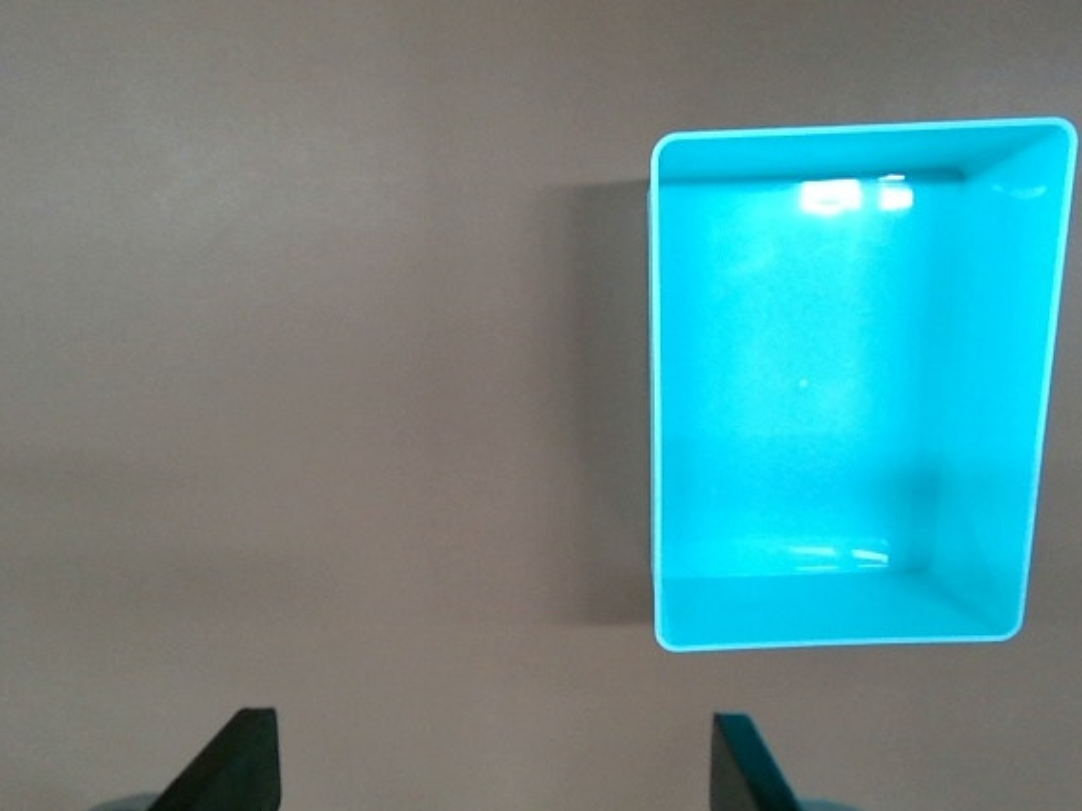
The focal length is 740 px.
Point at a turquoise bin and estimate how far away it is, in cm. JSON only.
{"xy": [857, 277], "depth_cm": 52.9}
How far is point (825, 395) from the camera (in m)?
0.55
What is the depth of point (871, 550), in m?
0.57
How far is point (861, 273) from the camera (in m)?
0.53
